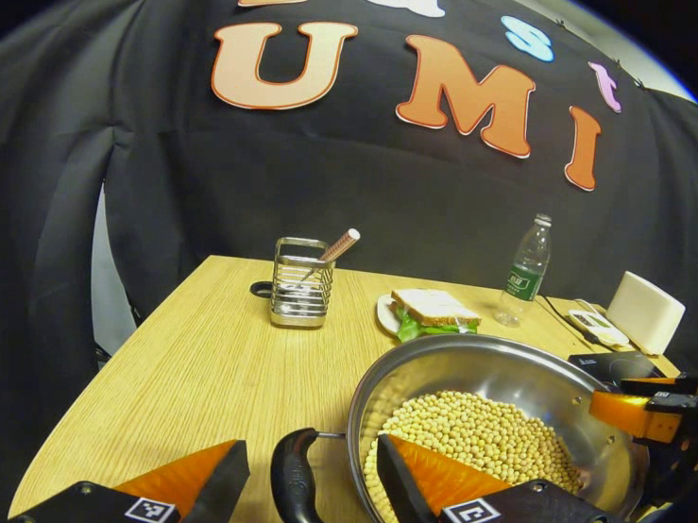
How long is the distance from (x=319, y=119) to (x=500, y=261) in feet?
1.804

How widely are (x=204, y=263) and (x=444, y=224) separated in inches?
20.05

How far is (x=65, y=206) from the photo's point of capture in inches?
14.64

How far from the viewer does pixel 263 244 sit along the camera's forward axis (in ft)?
2.131

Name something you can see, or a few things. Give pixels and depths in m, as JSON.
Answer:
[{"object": "wooden table", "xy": [197, 367], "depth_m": 0.246}, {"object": "steel pot", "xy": [510, 367], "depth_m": 0.262}]

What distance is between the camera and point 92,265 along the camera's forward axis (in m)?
0.494

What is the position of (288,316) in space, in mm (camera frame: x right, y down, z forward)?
(-73, 76, 354)

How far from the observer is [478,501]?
0.203ft

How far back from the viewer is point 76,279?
0.418 metres

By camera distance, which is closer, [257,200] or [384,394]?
[384,394]

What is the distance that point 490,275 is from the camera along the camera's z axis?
0.698m

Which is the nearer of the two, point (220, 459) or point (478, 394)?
point (220, 459)

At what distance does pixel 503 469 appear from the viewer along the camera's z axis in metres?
0.166

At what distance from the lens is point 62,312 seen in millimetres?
384

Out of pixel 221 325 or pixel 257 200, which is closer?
pixel 221 325

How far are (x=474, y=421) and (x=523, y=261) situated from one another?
1.101ft

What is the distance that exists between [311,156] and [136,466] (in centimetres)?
61.8

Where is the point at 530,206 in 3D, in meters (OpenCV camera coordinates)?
(0.444, -0.165, 0.631)
